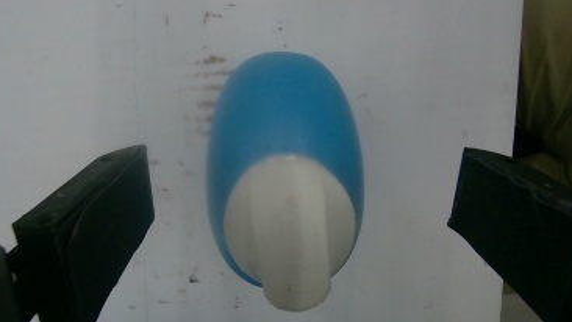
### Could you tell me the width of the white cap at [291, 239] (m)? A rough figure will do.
0.03 metres

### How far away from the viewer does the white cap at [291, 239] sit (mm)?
77 millimetres

